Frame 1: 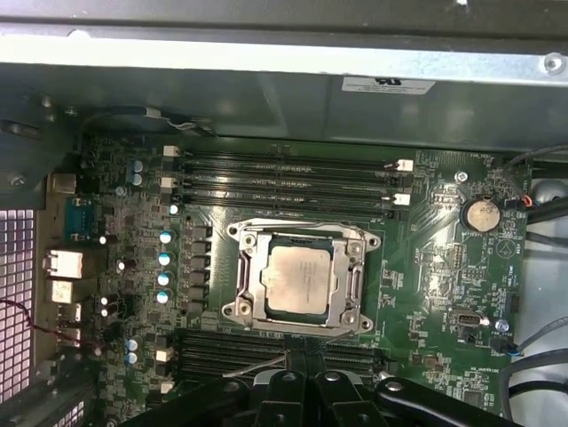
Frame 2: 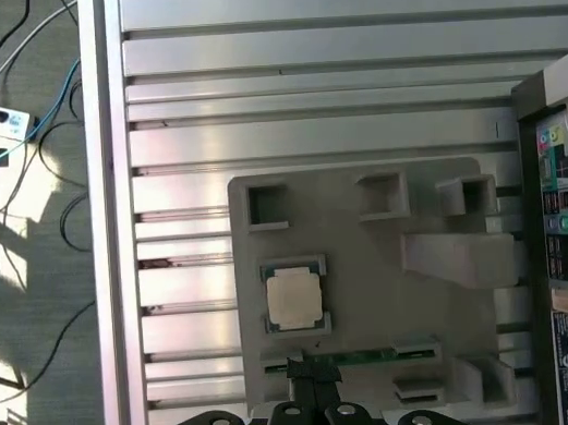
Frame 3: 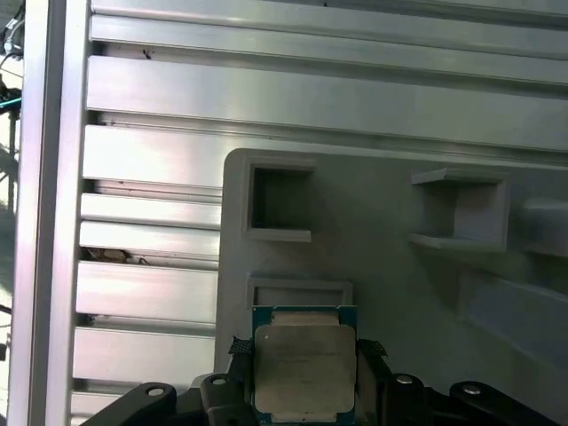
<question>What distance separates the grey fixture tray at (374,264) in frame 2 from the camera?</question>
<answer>36.3 centimetres.</answer>
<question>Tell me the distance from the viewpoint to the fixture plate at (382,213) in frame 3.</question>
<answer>20.0 centimetres.</answer>
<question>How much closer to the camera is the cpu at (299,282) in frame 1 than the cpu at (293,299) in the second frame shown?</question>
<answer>11.3 centimetres.</answer>
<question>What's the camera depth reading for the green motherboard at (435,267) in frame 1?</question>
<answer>23.3 centimetres.</answer>
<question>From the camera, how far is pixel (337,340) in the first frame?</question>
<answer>24.1 centimetres.</answer>
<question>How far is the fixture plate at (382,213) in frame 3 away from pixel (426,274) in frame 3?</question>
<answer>4.4 centimetres.</answer>
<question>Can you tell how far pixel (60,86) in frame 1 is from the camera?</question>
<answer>15.6 centimetres.</answer>
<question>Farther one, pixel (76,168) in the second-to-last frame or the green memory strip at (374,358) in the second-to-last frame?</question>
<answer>Pixel (76,168) in the second-to-last frame.</answer>
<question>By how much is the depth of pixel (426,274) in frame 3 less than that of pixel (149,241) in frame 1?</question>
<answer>4.7 centimetres.</answer>
